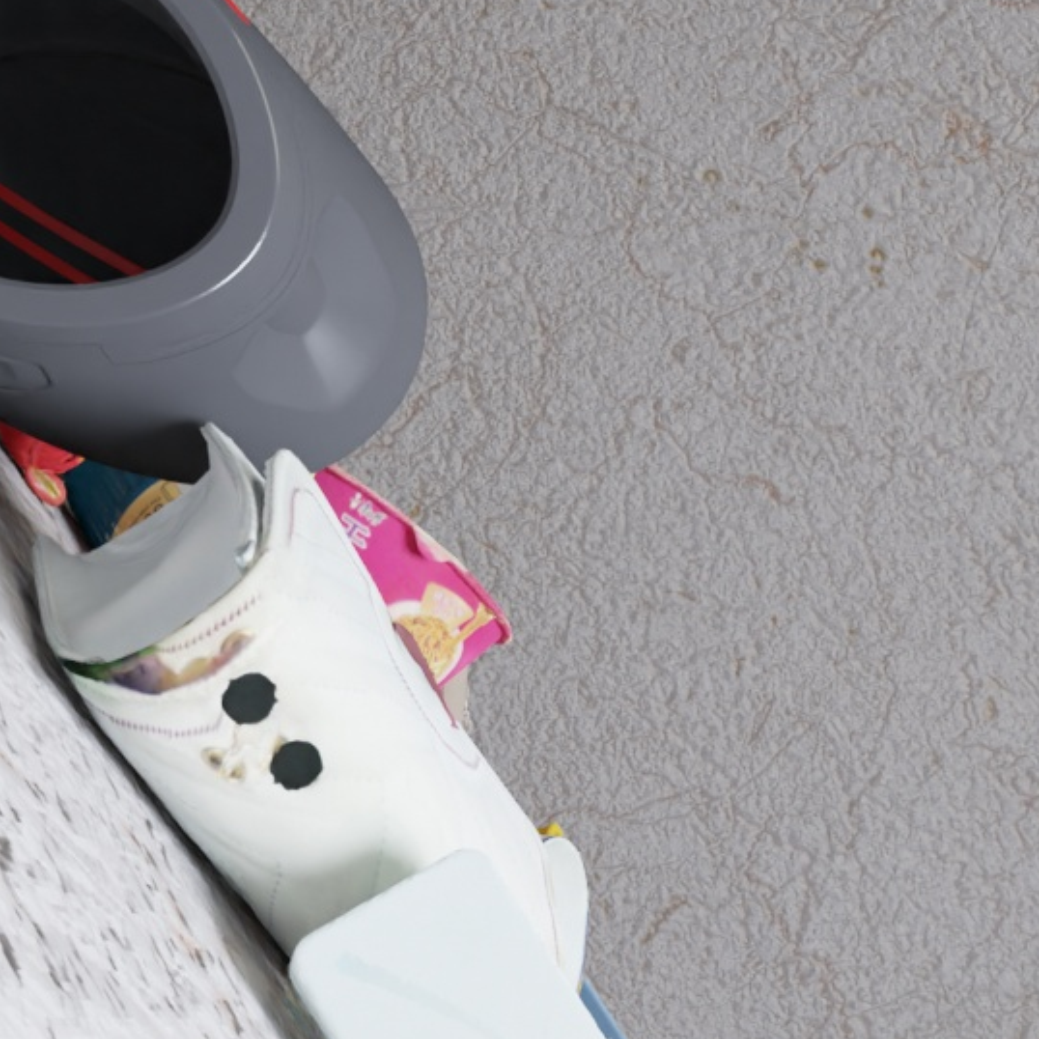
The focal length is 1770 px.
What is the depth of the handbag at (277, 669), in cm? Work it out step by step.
Edges: (204, 429), (583, 969)
True size ≈ 21.6 cm
Size in the image = √((583 - 204)² + (969 - 429)²) = 660 px
Depth = focal length · true size / size in the image = 1770 · 21.6 / 660 = 57.9 cm
